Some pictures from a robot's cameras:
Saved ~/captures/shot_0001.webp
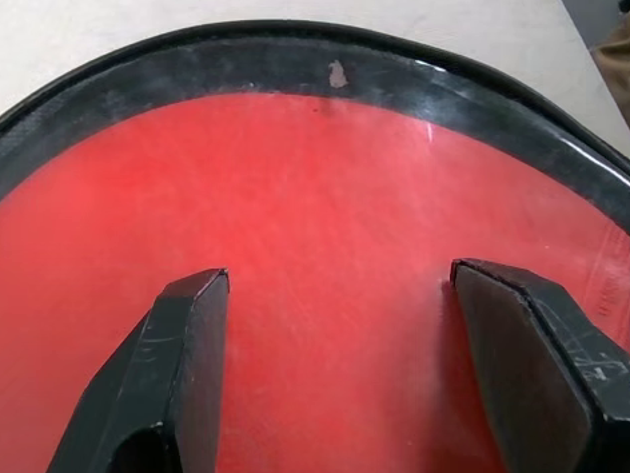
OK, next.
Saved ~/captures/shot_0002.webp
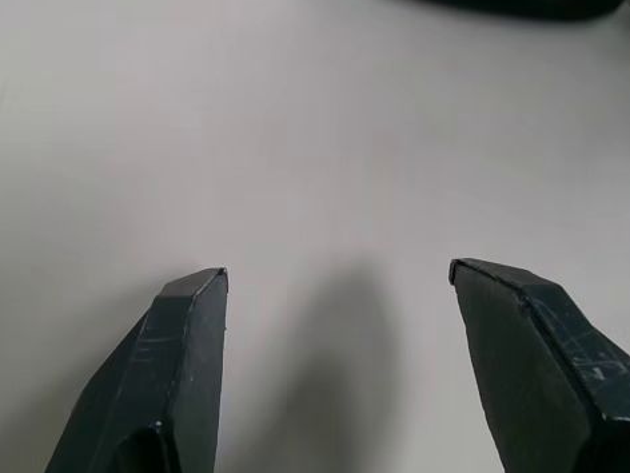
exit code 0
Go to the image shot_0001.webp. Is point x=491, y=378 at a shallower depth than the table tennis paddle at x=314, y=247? Yes.
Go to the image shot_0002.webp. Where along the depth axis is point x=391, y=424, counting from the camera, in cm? 11.8cm or so.
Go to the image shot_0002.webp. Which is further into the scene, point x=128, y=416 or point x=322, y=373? Point x=322, y=373 lies farther out.
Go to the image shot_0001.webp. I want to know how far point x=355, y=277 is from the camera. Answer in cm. Depth: 11.5cm.
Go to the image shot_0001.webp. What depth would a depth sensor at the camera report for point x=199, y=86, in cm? 14.1cm from the camera.
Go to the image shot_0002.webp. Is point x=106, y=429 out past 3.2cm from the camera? Yes.
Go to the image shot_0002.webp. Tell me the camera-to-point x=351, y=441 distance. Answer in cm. 11.4cm, roughly.
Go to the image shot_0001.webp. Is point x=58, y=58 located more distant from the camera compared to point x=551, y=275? Yes.
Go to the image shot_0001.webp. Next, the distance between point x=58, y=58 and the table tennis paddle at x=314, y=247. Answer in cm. Estimated: 11.5cm.
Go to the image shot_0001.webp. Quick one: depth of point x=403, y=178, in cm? Depth: 12.8cm.
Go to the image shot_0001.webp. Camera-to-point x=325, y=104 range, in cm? Its depth is about 13.8cm.
